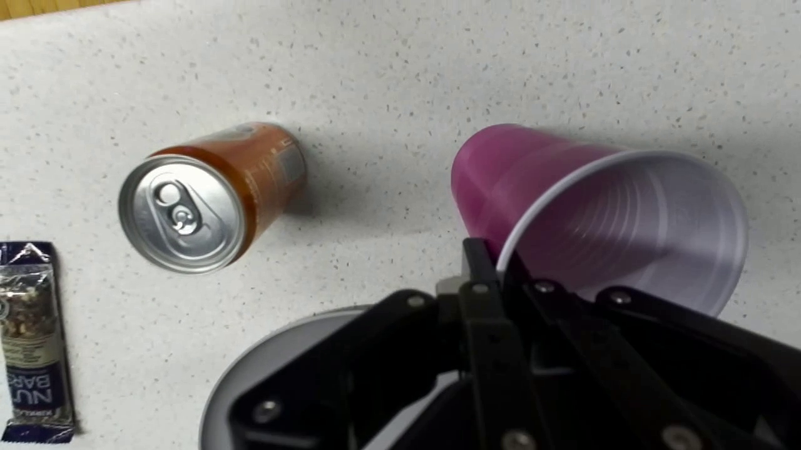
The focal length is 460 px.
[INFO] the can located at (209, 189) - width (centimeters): 5.5
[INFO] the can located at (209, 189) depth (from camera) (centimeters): 19.0
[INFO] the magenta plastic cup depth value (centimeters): 18.8
